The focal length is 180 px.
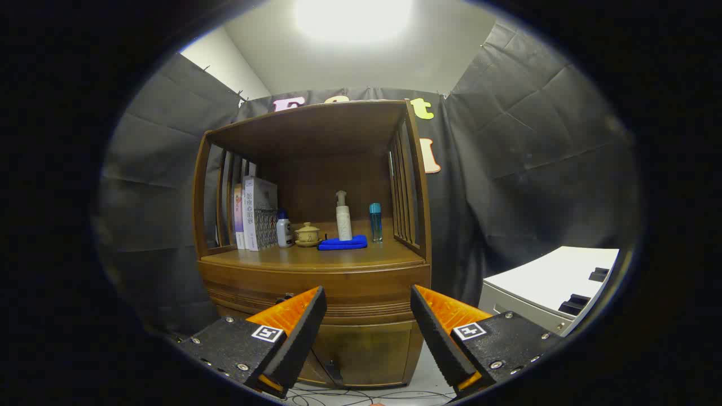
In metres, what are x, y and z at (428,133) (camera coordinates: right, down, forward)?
(0.441, -0.623, 1.158)

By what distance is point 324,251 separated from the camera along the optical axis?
484 mm

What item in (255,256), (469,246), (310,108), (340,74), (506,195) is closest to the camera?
(310,108)

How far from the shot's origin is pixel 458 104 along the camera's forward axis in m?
1.017

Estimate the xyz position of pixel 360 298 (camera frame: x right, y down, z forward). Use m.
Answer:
(-0.011, 0.186, 0.305)

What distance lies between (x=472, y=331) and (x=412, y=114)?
40.2 centimetres

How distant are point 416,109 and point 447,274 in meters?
1.384

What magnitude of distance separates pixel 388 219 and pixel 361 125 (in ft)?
1.271

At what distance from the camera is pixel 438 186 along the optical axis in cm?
111.1

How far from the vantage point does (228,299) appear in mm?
288

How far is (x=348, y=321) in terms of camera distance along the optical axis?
0.291 meters

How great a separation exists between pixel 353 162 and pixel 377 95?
98.7cm

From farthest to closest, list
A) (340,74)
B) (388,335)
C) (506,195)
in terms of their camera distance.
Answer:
(340,74) > (506,195) > (388,335)

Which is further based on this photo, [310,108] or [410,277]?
[310,108]

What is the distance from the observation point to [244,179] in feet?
1.638

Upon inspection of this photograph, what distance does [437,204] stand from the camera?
3.613 ft

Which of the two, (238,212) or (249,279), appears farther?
(238,212)

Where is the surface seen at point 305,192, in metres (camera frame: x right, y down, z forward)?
(-0.235, -0.081, 0.679)

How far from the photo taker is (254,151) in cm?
52.6

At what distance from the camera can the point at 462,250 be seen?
1051 millimetres

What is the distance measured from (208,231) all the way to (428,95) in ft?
6.500

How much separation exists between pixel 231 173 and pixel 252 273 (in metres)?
0.403
